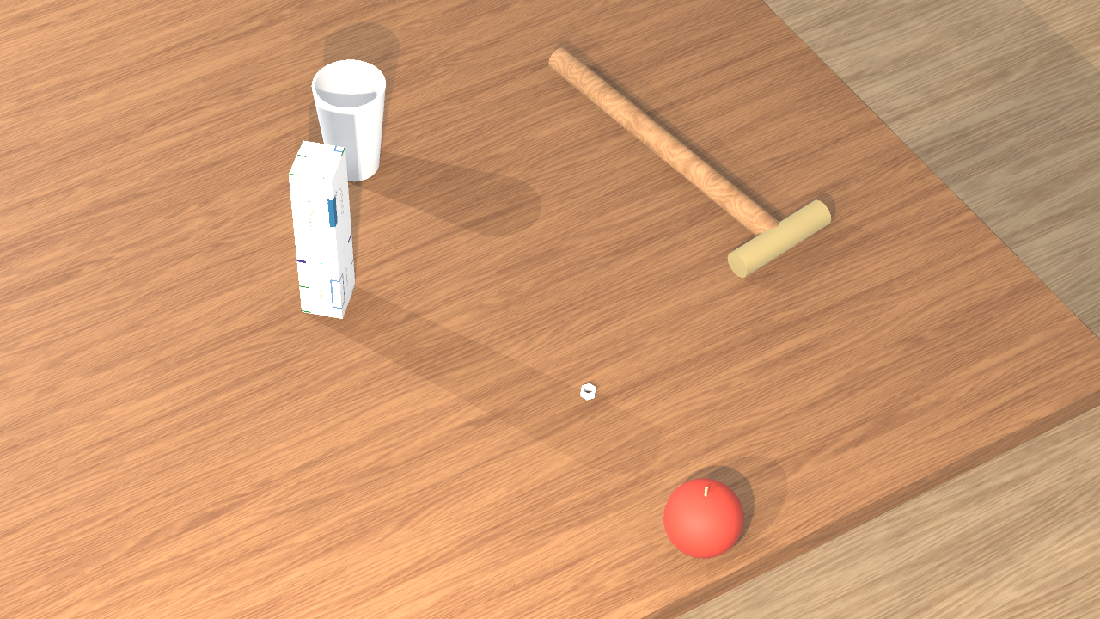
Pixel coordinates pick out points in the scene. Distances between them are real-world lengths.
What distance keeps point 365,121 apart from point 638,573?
53.6 centimetres

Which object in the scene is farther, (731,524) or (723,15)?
(723,15)

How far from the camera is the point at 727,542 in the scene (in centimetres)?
209.2

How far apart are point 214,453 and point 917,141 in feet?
4.863

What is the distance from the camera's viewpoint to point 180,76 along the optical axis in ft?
8.286

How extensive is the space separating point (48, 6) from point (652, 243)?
708 mm

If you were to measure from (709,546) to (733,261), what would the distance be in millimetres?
354

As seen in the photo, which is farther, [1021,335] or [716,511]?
[1021,335]

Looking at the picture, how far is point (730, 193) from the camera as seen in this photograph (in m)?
2.385

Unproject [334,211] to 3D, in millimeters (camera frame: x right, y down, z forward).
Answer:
(-191, -86, 2202)

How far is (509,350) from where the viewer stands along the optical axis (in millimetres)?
2282

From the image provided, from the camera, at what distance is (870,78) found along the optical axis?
347.7 cm

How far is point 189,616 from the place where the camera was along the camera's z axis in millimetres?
2079

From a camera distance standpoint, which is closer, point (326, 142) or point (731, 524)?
point (731, 524)

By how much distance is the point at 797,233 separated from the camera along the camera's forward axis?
235.6 centimetres

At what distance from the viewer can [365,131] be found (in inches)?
93.40

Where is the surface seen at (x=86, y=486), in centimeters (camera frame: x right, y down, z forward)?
(-40.5, 15.4, 217.1)
